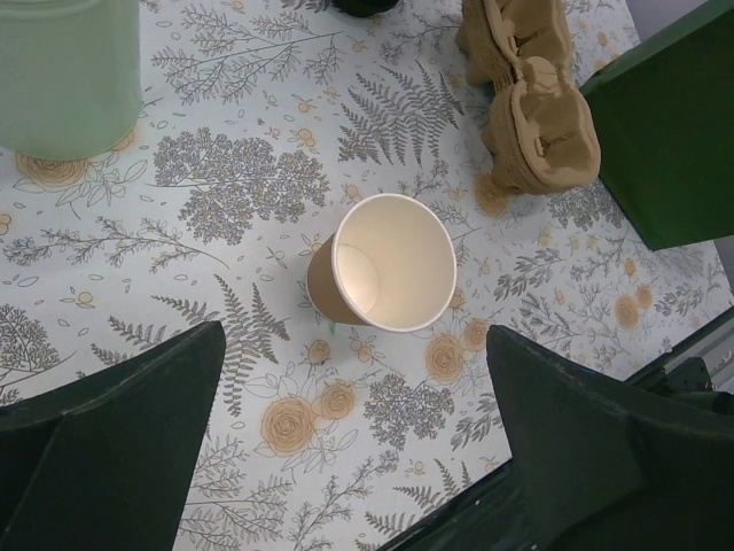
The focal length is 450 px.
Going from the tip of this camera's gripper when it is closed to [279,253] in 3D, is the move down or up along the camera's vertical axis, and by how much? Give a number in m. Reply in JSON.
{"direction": "up", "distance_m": 0.038}

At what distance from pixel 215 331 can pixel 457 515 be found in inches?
12.55

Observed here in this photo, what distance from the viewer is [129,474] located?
0.089 metres

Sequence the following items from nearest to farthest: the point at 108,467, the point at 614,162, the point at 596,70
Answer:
the point at 108,467 → the point at 614,162 → the point at 596,70

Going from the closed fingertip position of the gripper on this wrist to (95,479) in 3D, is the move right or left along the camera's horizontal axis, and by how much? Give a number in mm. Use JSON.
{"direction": "left", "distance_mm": 45}

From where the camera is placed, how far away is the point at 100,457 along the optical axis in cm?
7.9

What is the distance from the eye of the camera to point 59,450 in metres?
0.068

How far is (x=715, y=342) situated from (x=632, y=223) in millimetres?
204

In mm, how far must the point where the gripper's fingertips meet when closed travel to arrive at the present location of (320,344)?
200

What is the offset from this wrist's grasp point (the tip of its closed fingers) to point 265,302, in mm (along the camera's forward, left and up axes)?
(182, 67, 1)

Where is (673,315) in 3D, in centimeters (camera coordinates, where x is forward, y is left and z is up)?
(54.8, -38.9, -4.4)

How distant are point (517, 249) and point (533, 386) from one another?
364 millimetres

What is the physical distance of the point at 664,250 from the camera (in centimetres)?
56.2

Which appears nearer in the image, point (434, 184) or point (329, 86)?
point (329, 86)

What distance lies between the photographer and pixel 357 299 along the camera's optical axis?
1.180 feet

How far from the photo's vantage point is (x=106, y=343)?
0.929ft

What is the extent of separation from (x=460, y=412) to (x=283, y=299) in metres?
0.183

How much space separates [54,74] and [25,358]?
0.534 ft

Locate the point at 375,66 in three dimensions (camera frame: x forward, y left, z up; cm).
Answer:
(41.2, -1.6, 19.7)

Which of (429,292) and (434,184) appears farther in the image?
(434,184)

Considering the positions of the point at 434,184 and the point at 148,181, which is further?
the point at 434,184

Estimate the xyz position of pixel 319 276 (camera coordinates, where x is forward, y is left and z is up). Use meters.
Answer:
(0.305, 0.026, 0.002)

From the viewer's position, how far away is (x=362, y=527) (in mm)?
335

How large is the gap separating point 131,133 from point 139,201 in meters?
0.049

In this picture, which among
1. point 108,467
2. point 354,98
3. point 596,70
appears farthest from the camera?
point 596,70

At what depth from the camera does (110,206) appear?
0.298 m

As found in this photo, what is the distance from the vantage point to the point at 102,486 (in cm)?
8.0
